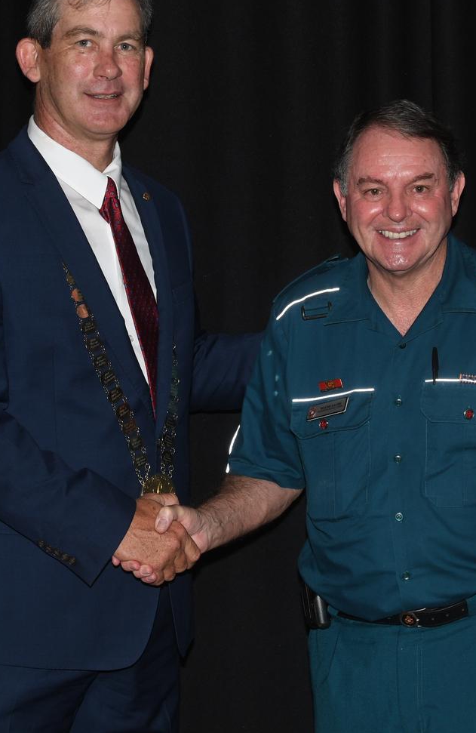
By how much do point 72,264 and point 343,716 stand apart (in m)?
1.25

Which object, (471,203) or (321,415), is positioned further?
(471,203)

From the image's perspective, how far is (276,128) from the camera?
306 cm

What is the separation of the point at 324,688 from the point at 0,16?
2.24m

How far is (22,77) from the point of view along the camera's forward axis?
3.08 m

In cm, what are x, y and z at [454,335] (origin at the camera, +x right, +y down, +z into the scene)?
(51, -7, 227)

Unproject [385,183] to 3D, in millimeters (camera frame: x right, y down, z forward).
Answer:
(353, -438, 2328)

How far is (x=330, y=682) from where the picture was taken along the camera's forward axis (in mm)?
2274

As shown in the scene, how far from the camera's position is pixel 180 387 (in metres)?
2.58

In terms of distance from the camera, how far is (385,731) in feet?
7.11

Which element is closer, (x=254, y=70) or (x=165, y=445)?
(x=165, y=445)

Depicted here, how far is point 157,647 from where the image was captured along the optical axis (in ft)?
8.28

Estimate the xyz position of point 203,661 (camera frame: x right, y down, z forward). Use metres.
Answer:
(-0.12, 0.99, 3.25)

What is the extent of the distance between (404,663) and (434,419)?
544mm

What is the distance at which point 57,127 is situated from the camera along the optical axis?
2.50 metres

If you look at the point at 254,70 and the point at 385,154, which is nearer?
the point at 385,154

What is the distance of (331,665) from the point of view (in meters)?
2.28

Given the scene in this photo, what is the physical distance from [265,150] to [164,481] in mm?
1178

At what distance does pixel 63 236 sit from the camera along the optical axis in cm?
237

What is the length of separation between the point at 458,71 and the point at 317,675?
181 cm

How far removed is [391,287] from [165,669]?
1.17 m
